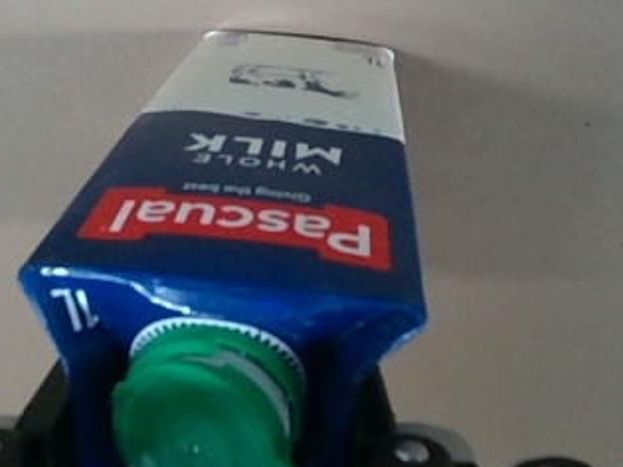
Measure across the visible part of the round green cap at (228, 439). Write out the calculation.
Real span ≈ 2.9 cm
Edges: (118, 445), (296, 436)
Span in pixels = √((296 - 118)² + (445 - 436)²) = 178 px
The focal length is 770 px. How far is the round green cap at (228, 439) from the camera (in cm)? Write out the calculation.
Distance from the camera = focal length · real span / span in pixels = 770 · 2.9 / 178 = 12.5 cm
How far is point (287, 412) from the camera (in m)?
0.119
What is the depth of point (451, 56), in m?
0.302
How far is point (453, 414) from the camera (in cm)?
35.6
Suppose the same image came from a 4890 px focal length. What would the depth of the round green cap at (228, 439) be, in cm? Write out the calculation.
Distance from the camera = focal length · real span / span in pixels = 4890 · 2.9 / 178 = 79.7 cm
